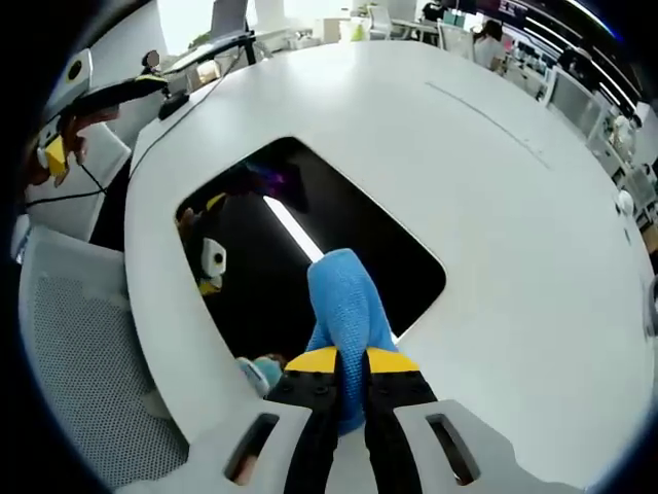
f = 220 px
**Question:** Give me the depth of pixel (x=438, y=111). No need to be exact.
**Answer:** 26 centimeters

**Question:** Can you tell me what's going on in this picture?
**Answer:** A gripper with yellow-tipped fingers holds a blue cloth over a shiny black panel on a white table, with a busy office behind it.

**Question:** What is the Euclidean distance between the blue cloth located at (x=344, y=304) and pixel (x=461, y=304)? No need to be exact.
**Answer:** 9 centimeters

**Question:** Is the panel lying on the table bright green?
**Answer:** No, the panel on the table is black and glossy.

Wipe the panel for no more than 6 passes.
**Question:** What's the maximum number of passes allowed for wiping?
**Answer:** 6 passes

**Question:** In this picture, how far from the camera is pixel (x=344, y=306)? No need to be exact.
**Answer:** 11 centimeters

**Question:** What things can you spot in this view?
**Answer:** I can see a gripper holding a blue cloth, a shiny black panel, a white table, a mesh-backed chair, and an office with people in the background.

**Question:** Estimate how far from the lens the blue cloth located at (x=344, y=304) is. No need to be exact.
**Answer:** 12 centimeters

